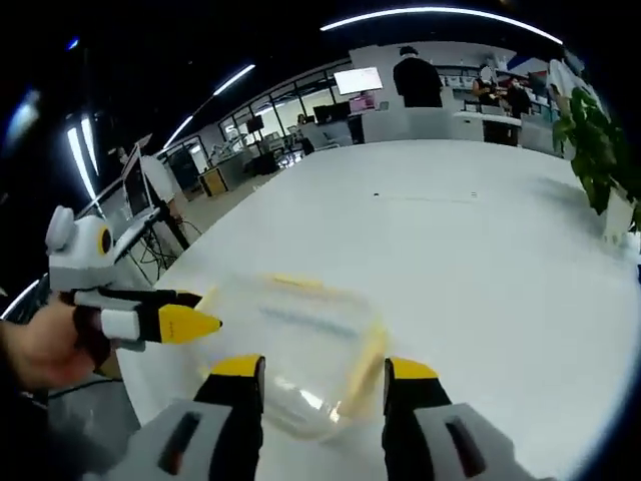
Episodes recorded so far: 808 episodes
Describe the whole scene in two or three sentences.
A wide-angle view looks across a large white table in an office-like room, with a blurry, clear-looking item with yellow edges between two yellow-tipped gripper fingers. Another yellow-tipped gripper device is held by a hand on the left, and a leafy plant stands on the right. In the background there are people, screens and bright strip lights on a dark ceiling.
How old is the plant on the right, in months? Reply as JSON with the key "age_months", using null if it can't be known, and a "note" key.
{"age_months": null, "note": "The plant's age can't be told from the photo."}
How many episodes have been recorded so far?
808 episodes
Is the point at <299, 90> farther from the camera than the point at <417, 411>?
yes
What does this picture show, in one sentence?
It shows yellow-tipped grippers around a blurry, see-through item on a white table, with an office-like room behind.
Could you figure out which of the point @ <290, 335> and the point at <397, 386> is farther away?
the point @ <290, 335>
